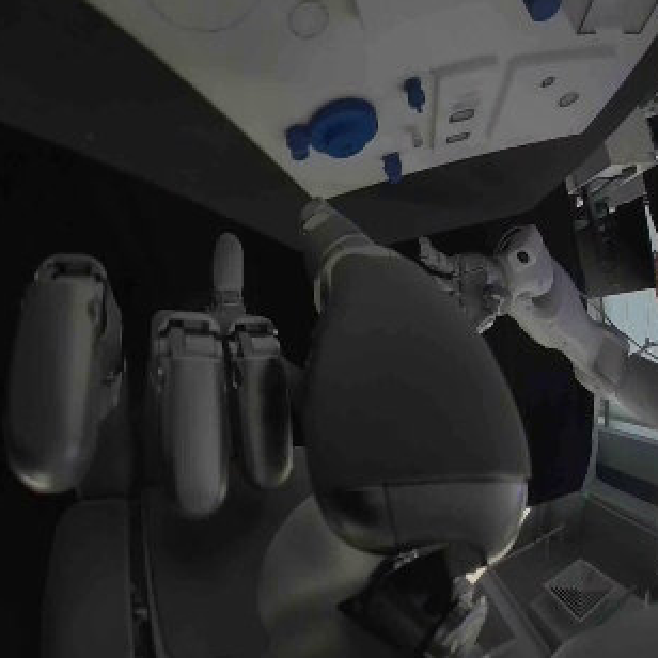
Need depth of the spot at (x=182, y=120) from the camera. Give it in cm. Approx. 17.5 cm.
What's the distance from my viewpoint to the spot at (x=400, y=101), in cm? Approx. 20.4 cm.
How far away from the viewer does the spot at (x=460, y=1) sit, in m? Approx. 0.106 m.
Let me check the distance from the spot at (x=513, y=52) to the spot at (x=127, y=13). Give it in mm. Approx. 255 mm.
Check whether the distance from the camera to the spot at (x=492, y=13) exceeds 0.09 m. Yes.
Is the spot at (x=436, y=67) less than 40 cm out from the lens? Yes.
